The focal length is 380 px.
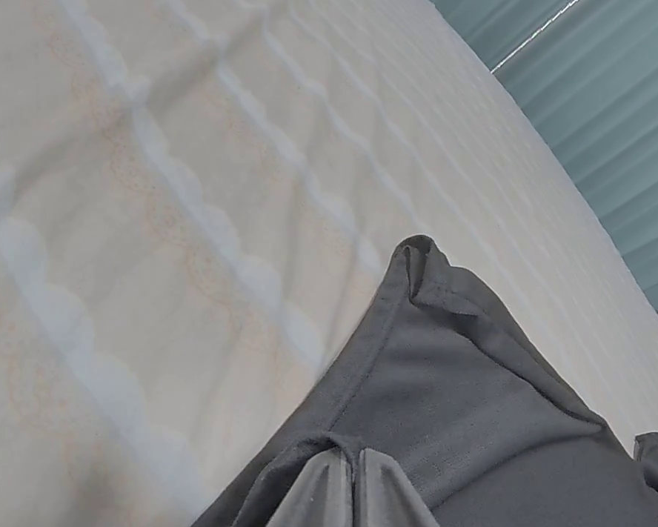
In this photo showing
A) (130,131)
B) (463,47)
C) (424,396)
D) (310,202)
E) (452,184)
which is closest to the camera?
(130,131)

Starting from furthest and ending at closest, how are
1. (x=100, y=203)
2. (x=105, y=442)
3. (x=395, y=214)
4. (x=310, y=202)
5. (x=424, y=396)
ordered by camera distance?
(x=395, y=214) → (x=310, y=202) → (x=424, y=396) → (x=100, y=203) → (x=105, y=442)

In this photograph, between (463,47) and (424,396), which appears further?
(463,47)

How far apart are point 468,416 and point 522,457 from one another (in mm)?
60

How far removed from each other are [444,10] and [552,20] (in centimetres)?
45.4

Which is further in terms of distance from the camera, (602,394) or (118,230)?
(602,394)

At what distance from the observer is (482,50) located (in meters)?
1.412

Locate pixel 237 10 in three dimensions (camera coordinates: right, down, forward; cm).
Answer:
(-7.4, -19.9, 26.7)

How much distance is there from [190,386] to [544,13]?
1.750m

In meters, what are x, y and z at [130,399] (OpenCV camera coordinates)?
(-0.064, 0.043, 0.113)

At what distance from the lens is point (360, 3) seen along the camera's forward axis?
516mm

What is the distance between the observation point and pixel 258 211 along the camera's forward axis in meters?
0.187

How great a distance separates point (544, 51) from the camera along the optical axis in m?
1.281

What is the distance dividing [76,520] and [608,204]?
184.2 cm

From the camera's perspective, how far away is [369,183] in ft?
0.859

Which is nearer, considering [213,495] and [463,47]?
[213,495]

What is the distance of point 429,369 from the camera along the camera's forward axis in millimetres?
196

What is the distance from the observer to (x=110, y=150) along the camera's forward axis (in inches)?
5.81

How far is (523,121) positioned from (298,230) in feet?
3.462

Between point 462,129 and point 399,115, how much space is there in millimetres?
178

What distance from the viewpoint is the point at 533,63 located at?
4.339 ft

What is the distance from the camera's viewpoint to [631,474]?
302mm

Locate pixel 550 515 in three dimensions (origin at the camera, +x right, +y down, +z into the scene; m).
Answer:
(0.139, 0.161, 0.195)
